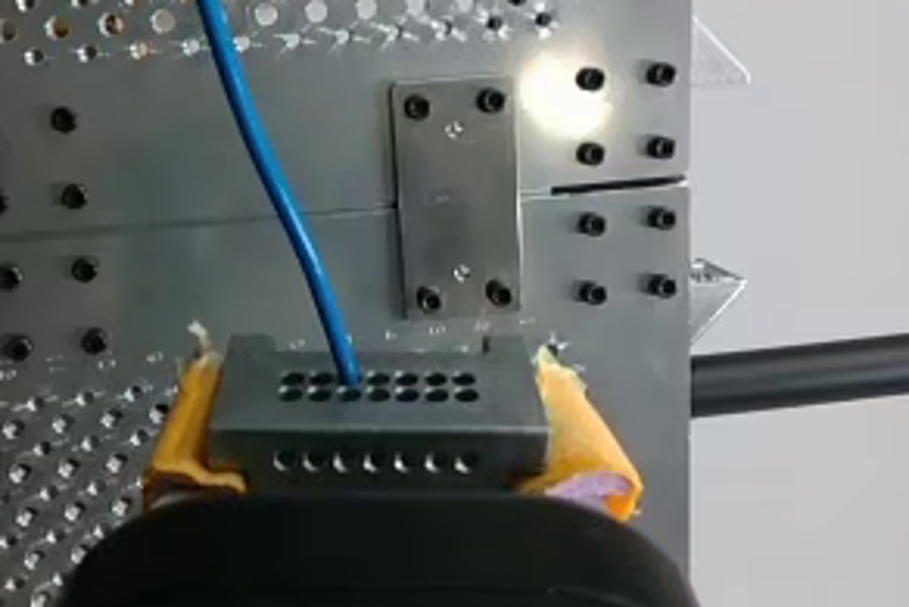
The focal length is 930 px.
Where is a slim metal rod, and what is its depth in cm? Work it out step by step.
Position in the image: (904, 365)
Endpoints: (852, 340), (858, 395)
Span in the image = √((858 − 852)² + (395 − 340)²) = 55 px
Physical span ≈ 2.7 cm
Depth = focal length × physical span / span in the image = 930 × 2.7 / 55 = 45.7 cm
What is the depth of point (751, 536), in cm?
46.6
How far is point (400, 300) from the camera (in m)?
0.397
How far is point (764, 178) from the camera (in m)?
0.427
